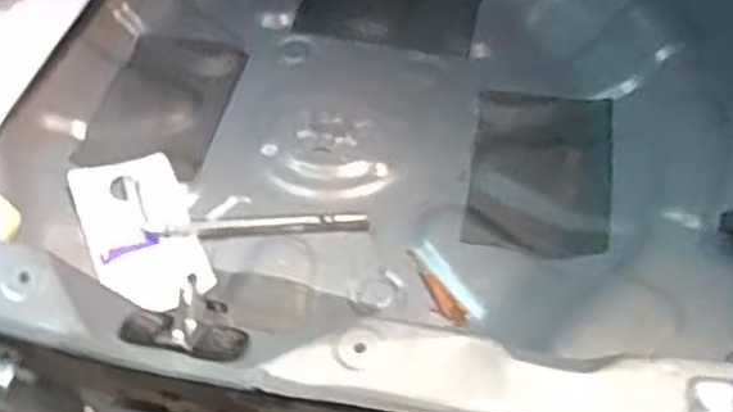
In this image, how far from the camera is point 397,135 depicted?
1.031 meters

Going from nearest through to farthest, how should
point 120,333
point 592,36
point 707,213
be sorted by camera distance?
point 120,333, point 707,213, point 592,36

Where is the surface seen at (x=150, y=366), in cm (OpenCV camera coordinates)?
(-15.6, 11.6, 63.8)

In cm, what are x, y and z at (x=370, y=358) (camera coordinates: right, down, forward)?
(0.2, 10.9, 64.6)

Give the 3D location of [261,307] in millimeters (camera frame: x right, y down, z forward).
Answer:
(-105, 100, 885)

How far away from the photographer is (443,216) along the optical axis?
97.2cm

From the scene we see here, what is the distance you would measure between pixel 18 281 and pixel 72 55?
478 millimetres

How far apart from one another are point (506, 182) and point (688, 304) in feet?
0.796

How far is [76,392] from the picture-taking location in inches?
28.25

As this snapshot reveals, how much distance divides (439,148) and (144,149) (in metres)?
0.338

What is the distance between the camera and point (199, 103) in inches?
42.13

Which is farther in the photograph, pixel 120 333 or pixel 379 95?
pixel 379 95

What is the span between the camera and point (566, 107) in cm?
104.4

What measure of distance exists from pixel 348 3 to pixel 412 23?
0.090 metres

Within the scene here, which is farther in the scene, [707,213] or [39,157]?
[39,157]

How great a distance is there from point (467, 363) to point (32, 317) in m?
0.322

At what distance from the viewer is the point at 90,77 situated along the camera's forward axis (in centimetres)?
108.2

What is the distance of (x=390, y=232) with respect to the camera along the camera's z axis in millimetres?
961

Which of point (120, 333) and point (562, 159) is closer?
point (120, 333)

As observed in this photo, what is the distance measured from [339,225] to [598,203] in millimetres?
267

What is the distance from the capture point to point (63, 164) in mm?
1008

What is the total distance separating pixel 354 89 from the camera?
1089 millimetres

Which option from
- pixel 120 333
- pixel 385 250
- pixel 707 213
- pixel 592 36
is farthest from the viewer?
pixel 592 36
